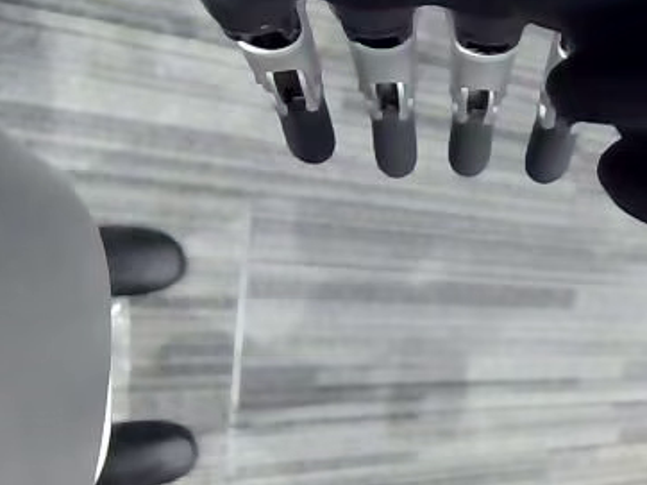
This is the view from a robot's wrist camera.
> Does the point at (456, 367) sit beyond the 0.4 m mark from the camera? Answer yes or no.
yes
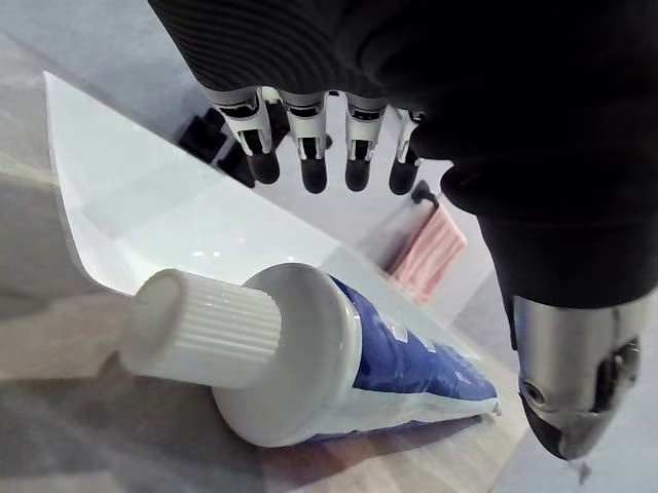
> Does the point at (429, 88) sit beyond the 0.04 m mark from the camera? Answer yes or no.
yes
